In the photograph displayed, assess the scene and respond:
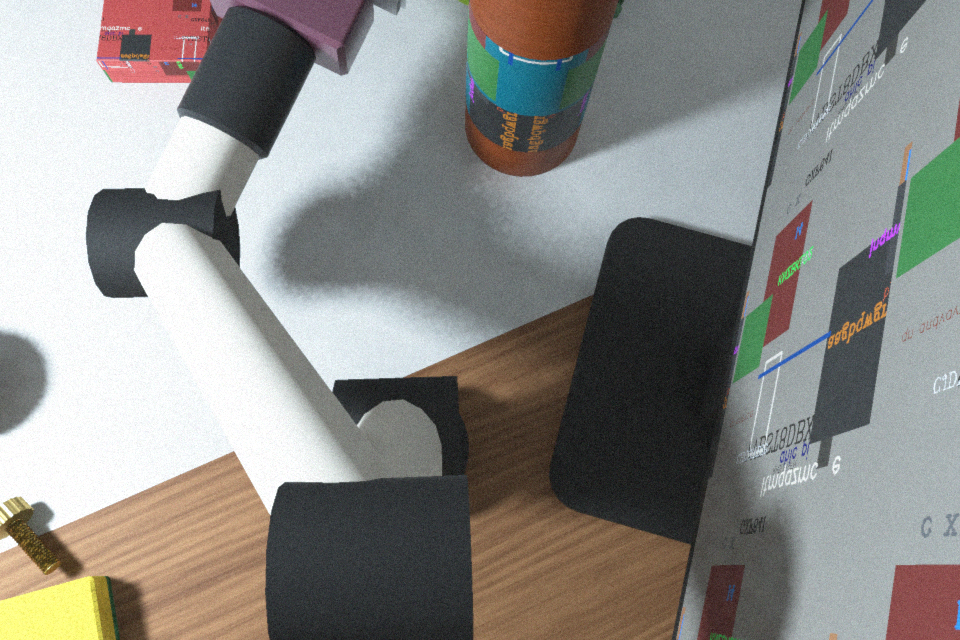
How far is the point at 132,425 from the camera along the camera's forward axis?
1.919 feet

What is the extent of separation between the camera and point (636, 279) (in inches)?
24.22

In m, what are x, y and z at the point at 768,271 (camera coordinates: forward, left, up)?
(0.481, -0.162, 0.027)

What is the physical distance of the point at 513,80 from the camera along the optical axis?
52.4 centimetres

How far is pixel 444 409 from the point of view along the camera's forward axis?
1.529 ft

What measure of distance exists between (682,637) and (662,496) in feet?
0.440

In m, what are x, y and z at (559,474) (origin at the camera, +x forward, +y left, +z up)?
(0.575, -0.053, -0.104)

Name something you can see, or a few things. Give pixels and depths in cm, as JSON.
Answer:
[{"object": "bolt", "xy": [24, 534], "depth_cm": 54.4}]

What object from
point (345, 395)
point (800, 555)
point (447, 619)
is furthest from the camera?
point (345, 395)

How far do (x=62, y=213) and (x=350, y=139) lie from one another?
217 mm

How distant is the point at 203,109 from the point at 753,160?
405 mm

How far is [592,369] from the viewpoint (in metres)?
0.596

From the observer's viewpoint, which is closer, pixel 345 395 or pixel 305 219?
pixel 345 395

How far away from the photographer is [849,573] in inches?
11.13

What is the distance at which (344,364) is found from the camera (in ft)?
1.974

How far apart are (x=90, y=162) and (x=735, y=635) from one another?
21.45 inches

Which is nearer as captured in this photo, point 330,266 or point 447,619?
point 447,619

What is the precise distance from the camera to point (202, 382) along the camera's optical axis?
0.396 m
